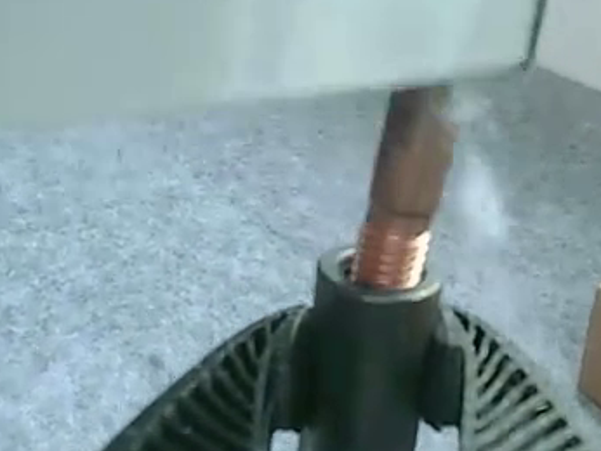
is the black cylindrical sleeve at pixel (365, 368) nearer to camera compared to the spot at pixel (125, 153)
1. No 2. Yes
2
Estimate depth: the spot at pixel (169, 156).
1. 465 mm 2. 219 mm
1
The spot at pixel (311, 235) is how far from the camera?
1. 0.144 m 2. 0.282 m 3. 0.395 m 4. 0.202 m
3
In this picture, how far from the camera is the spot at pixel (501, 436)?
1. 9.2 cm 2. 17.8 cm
1
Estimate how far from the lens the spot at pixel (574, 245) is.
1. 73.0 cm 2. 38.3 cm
2
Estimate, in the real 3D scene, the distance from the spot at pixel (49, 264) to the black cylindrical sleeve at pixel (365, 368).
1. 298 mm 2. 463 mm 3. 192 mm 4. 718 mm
1
